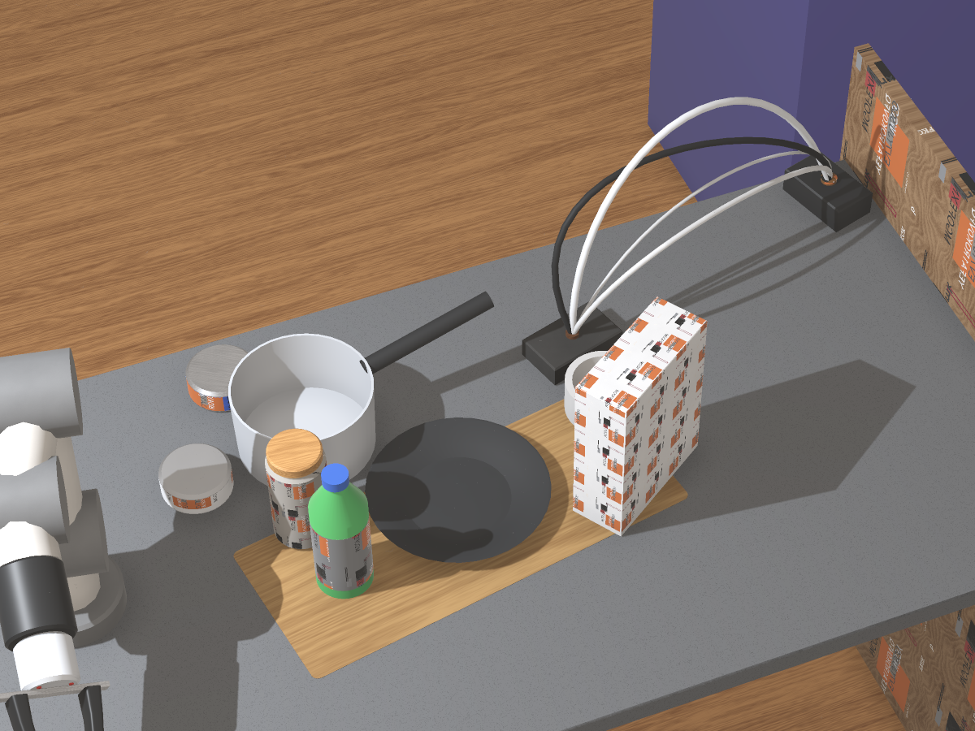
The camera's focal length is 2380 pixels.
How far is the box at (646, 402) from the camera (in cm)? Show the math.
Real span ≈ 23.8 cm
Edge pixels: (573, 490), (706, 332)
Span in pixels = sqrt((706 - 573)^2 + (490 - 332)^2) = 207 px
Depth = focal length * real span / span in pixels = 2380 * 23.8 / 207 = 273.6 cm
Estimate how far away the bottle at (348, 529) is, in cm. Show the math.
Real span ≈ 6.5 cm
Edge pixels: (311, 533), (370, 528)
Span in pixels = sqrt((370 - 311)^2 + (533 - 528)^2) = 59 px
Depth = focal length * real span / span in pixels = 2380 * 6.5 / 59 = 262.2 cm
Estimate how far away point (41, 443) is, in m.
2.453
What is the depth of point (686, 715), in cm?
356.0
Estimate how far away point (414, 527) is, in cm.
274.3
